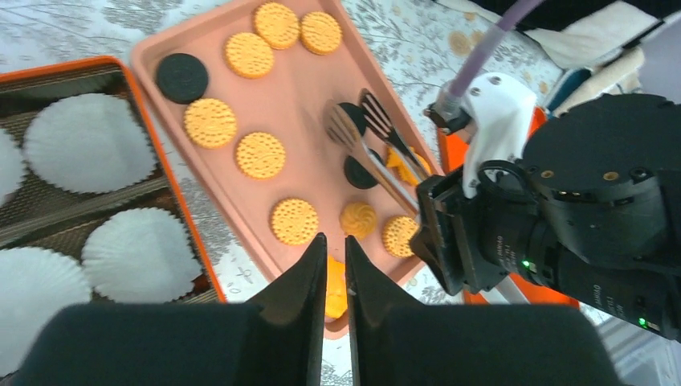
Prompt: Does dragging the golden cookie seen at (209, 114) leftward take it away from the middle of the image?
a. yes
b. no
Response: a

Prompt: Because of the black cookie seen at (181, 71), which side of the frame is the safe lane, left or right?
a. right
b. left
Response: a

